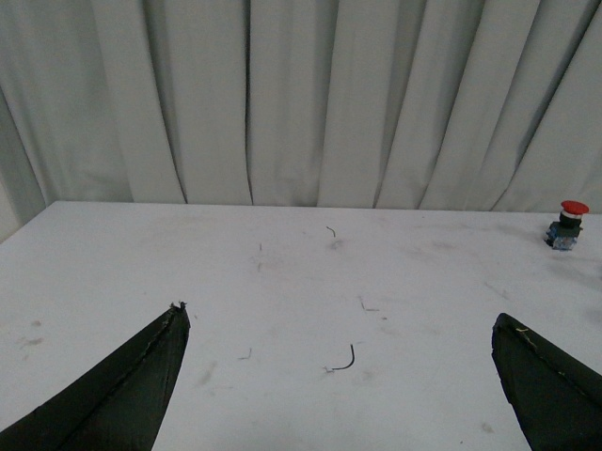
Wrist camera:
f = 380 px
So how far away from us is the spot at pixel [202, 298] in this picture?

48 cm

Give the depth of the spot at pixel [356, 52] relative to the camera.

53 cm

Which has the lower depth value, the spot at pixel [41, 307] or the spot at pixel [390, 377]?

the spot at pixel [390, 377]

When you look at this picture and think about how far things are from the camera, which would you say is nearer, the spot at pixel [562, 305] or the spot at pixel [50, 409]?

the spot at pixel [50, 409]

Find the distance between the spot at pixel [525, 42] and the camera.

52 cm

how far the spot at pixel [562, 305] from the spot at pixel [41, 307]

67 cm

